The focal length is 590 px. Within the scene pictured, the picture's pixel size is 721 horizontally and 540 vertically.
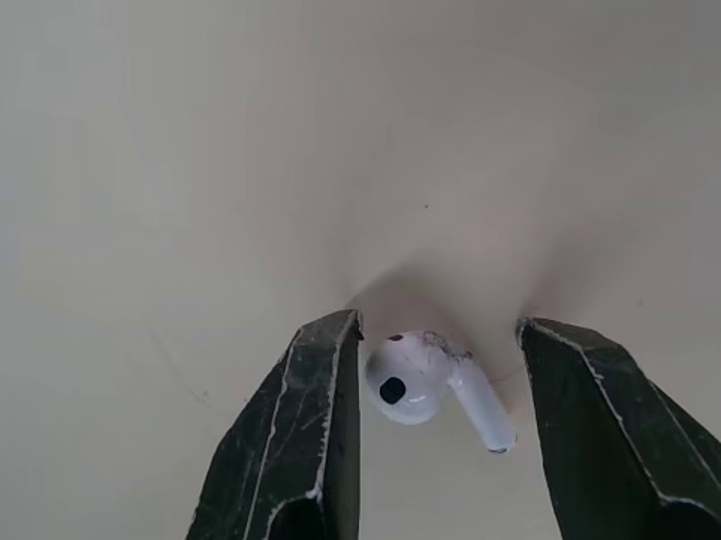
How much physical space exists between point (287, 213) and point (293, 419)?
4.6 cm

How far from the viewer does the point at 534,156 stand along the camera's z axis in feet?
0.303

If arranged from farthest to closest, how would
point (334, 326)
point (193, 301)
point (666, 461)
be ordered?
point (193, 301), point (334, 326), point (666, 461)

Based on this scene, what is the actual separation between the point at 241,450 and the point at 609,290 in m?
0.068

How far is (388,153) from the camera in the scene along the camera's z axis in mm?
97

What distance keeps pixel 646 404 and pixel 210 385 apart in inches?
3.43

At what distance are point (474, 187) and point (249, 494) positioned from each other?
6.0cm

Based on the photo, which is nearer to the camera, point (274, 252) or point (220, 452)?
point (220, 452)

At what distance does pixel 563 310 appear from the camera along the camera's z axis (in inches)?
4.03

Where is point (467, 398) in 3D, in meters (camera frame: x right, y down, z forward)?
(0.019, 0.023, 0.104)

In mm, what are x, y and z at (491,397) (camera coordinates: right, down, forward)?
(24, 23, 105)

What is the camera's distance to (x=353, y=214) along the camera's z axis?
102 mm

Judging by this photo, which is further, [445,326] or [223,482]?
[445,326]

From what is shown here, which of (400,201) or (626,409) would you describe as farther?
(400,201)

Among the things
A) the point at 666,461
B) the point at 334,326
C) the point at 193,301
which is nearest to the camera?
the point at 666,461

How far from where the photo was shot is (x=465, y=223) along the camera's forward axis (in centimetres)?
9.9

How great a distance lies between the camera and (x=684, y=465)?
0.060m

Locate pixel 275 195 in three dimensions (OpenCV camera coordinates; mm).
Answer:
(-15, -13, 104)

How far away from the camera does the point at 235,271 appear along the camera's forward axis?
0.111 metres

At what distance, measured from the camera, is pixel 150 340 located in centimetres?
12.3

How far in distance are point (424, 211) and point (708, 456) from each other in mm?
57

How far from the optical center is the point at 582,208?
9.4 cm
